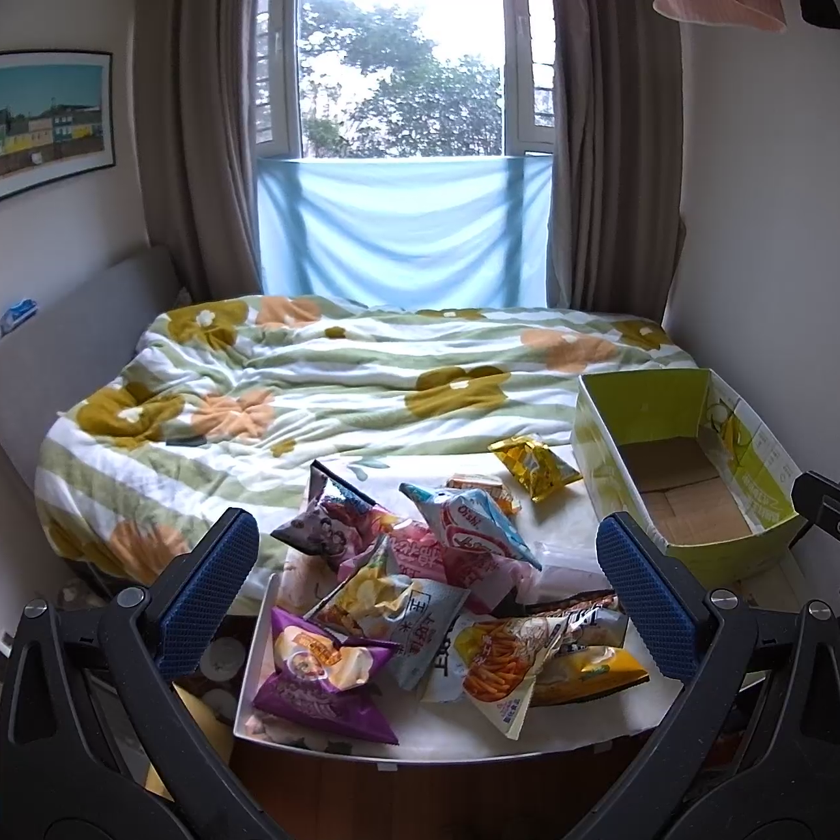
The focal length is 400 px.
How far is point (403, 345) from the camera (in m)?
1.248
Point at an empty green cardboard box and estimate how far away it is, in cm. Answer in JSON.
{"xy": [685, 470], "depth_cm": 56.0}
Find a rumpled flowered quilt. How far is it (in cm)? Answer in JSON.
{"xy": [333, 385], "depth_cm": 113.4}
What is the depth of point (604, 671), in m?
0.269
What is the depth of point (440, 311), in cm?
152.1
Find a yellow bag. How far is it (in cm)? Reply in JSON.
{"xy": [535, 466], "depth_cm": 53.0}
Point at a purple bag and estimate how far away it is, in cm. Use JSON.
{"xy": [320, 685], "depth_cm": 25.3}
